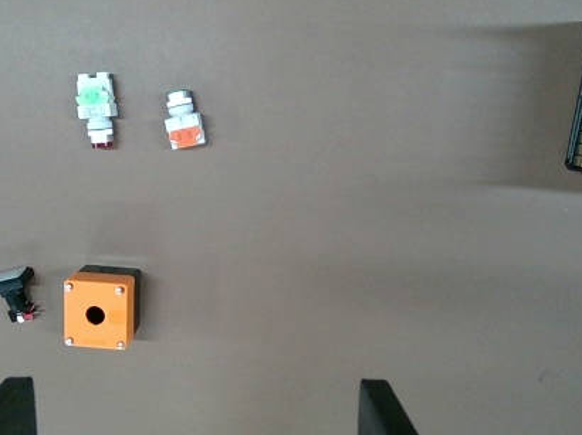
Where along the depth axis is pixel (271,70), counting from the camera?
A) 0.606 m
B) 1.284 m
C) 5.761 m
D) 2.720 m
A
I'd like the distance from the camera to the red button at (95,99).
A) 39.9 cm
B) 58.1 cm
B
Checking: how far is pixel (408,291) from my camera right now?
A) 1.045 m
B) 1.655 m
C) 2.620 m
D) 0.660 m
D
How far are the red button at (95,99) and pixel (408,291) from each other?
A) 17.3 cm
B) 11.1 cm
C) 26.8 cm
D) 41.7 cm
D
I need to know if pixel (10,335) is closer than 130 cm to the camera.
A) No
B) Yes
B
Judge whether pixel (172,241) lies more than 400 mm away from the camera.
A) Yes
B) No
A
